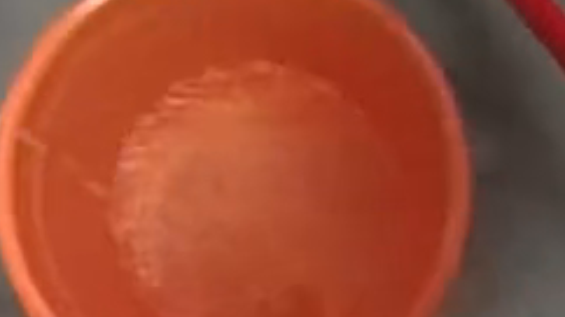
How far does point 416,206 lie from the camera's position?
1.125m

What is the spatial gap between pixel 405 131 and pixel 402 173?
36 mm

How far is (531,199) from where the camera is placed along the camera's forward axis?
1.220m

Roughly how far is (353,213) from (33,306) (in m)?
0.338

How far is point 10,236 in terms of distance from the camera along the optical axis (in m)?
0.923

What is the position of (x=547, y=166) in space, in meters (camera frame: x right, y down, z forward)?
(0.238, 0.007, 1.216)

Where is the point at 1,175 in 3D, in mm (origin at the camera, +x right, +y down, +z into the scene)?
(-197, 12, 930)

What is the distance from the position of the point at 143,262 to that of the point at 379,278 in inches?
8.46

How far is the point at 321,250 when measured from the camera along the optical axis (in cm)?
116.9

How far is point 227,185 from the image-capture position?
1.182m

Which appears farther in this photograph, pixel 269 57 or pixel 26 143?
pixel 269 57

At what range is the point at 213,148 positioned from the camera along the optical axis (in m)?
1.176

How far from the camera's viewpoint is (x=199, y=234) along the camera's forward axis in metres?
1.189

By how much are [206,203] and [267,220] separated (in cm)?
5.6

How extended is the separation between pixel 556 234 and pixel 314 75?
0.876ft

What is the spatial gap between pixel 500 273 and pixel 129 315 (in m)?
0.360

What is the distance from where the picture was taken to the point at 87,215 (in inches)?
41.65

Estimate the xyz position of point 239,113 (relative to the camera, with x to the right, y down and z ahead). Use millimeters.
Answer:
(-38, -40, 1169)

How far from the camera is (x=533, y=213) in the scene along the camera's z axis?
1221mm
